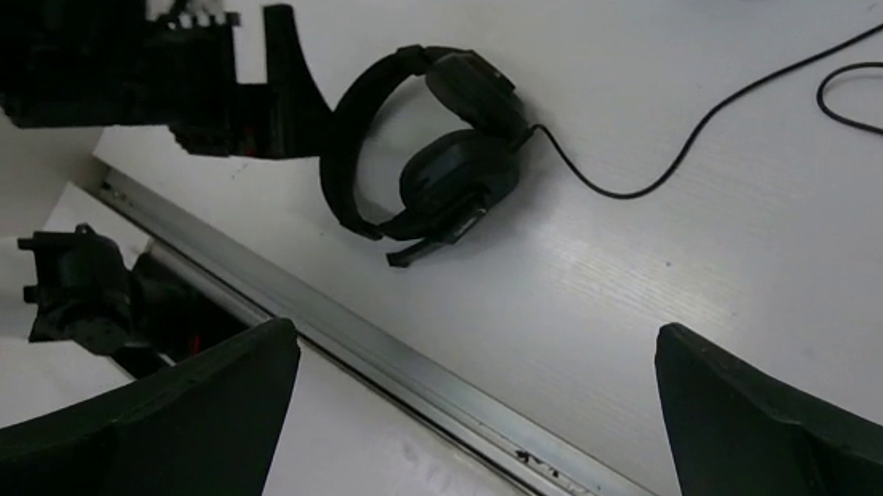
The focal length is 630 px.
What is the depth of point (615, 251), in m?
0.437
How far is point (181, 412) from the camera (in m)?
0.096
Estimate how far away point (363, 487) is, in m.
0.478
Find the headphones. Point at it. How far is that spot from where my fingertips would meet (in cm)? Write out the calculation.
Where the fingertips would meet: at (473, 334), depth ≈ 14.9 cm
Headphones: at (463, 171), depth ≈ 42.8 cm
Forward = object depth − fingertip depth = 42.8 − 14.9 = 27.9 cm
Right of the fingertips ≈ -1.7 cm
Down from the fingertips ≈ -7.5 cm
Straight-line distance = √(forward² + right² + down²) = √(27.9² + (-1.7)² + (-7.5)²) = 28.9 cm
